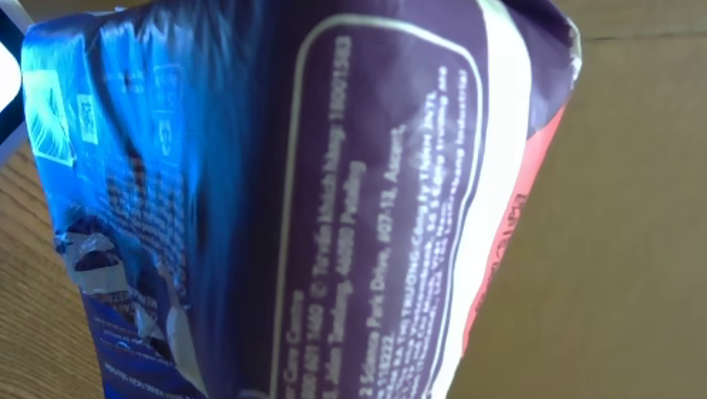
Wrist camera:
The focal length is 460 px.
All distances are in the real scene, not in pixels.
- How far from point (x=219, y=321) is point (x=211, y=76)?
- Roughly 3.5 cm
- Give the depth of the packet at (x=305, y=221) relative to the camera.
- Roughly 5.6 cm
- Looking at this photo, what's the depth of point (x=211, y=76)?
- Roughly 6.3 cm
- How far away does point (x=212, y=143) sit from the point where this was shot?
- Roughly 6.4 cm
